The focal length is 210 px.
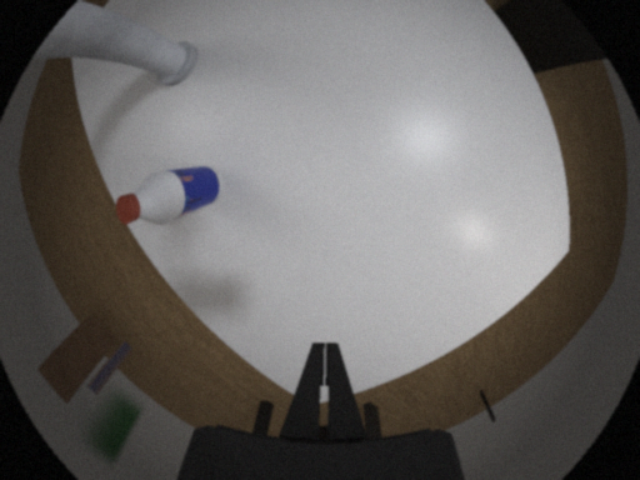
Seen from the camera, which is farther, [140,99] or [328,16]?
[140,99]

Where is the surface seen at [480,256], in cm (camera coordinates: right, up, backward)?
(31.9, -3.3, -33.5)

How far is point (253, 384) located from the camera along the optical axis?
59.03 inches

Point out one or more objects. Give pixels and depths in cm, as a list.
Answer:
- bottle (170,195): 18.8 cm

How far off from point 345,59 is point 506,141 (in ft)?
1.05

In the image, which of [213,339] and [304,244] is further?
[213,339]

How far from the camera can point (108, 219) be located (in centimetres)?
101.0

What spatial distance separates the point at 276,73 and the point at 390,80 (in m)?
0.17

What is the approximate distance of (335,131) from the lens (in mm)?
277

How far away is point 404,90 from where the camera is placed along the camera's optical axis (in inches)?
9.71

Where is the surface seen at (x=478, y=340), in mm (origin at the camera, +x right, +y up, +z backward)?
(1289, -820, -1250)

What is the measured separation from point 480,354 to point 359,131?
2.11m

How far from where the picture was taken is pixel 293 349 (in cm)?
43.1

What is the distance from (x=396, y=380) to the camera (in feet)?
4.62

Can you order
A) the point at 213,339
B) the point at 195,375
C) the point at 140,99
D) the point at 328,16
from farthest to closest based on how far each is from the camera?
the point at 195,375 → the point at 213,339 → the point at 140,99 → the point at 328,16

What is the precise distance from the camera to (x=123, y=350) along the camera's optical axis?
144.7cm

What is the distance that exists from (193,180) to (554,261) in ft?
2.77

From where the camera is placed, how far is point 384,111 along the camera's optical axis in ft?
0.86
